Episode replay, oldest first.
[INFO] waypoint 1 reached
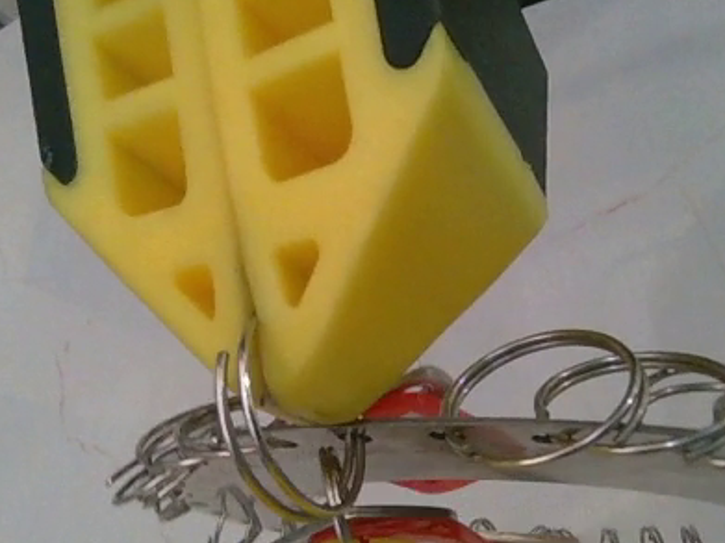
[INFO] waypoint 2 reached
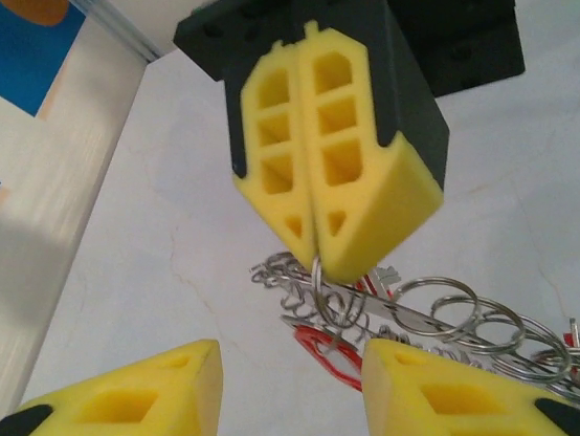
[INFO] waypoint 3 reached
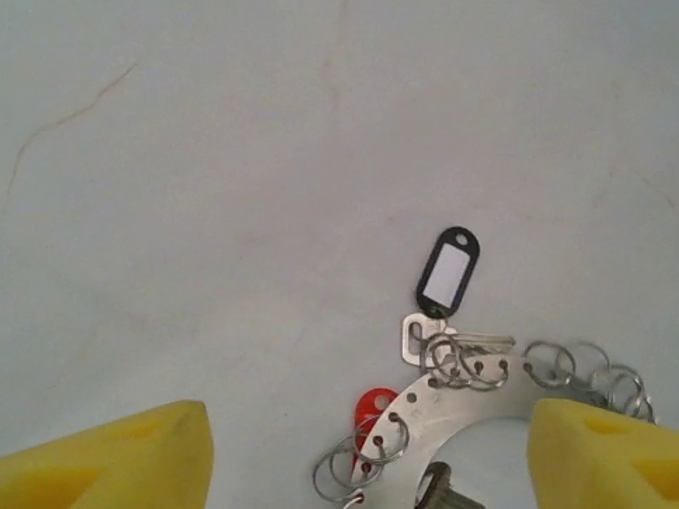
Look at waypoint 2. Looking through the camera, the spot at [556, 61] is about 34.1 cm away.
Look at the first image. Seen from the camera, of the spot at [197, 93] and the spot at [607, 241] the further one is the spot at [607, 241].
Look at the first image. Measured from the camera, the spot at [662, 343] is 27.4 cm away.
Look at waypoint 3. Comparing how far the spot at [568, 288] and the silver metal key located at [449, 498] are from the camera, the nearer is the silver metal key located at [449, 498].
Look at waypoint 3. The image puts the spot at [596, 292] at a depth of 26.3 cm.
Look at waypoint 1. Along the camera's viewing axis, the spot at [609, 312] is 29.1 cm out.
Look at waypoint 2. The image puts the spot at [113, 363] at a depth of 47.6 cm.
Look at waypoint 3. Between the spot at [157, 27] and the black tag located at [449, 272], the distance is 20.6 cm.
